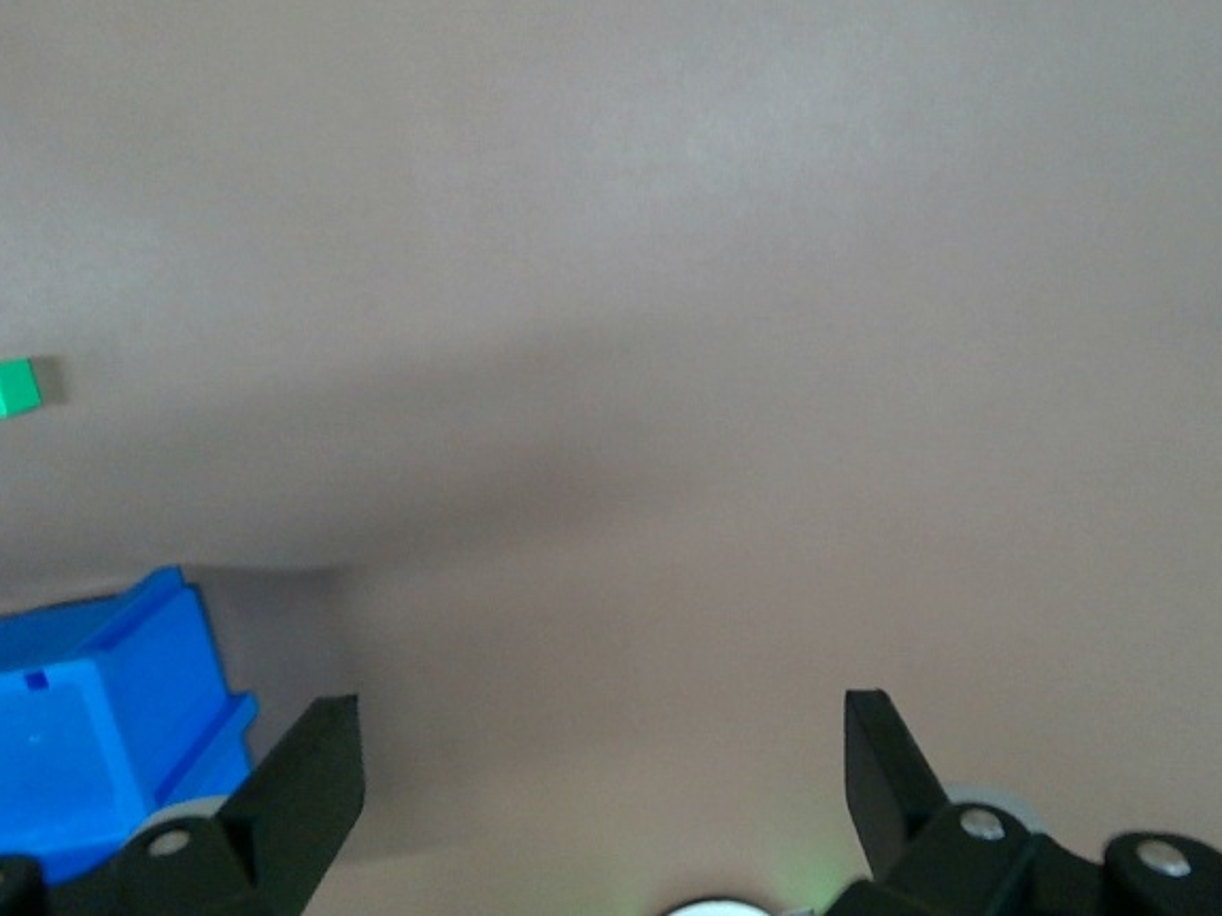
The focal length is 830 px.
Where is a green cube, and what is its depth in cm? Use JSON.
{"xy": [3, 385], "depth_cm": 56.0}
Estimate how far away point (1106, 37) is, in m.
0.560
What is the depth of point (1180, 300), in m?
0.602
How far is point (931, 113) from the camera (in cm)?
56.8
